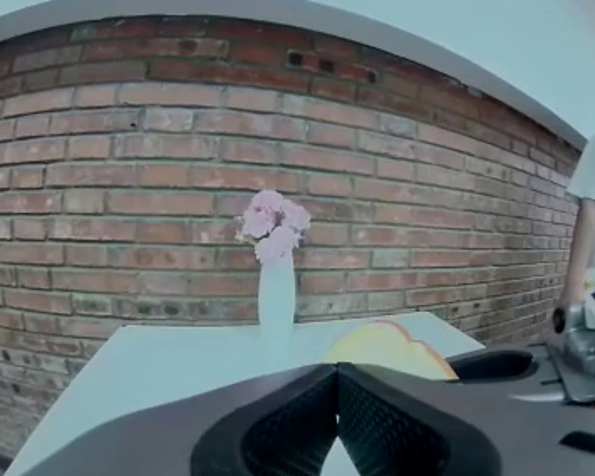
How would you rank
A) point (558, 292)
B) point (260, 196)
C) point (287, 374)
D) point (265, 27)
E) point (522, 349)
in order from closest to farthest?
1. point (287, 374)
2. point (522, 349)
3. point (260, 196)
4. point (265, 27)
5. point (558, 292)

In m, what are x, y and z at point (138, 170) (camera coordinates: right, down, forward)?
(-0.340, -0.144, 0.500)

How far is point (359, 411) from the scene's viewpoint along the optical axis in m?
0.08

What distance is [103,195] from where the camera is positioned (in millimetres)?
492

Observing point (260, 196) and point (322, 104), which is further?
point (322, 104)

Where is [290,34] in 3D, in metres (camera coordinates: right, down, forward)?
(-0.030, -0.478, 0.511)

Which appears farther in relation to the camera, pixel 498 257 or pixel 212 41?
pixel 498 257

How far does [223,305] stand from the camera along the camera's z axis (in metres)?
0.56

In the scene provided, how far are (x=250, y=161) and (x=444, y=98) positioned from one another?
572mm

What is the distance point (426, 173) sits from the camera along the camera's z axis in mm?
619

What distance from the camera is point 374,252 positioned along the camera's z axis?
0.62 metres

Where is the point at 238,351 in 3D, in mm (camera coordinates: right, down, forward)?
(-120, 221, 474)

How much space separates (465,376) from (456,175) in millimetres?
662

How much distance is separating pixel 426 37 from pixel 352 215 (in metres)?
0.45

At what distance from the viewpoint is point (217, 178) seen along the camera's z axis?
1.746ft

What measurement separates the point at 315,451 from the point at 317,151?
0.56m

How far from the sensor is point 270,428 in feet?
0.22

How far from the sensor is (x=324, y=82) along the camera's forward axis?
0.54 meters

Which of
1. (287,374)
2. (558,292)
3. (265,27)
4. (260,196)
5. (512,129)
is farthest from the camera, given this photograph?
(558,292)

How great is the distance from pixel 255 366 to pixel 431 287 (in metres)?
0.53

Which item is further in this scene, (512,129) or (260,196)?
(512,129)

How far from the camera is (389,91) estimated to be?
57.1 centimetres

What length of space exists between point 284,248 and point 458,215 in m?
0.55
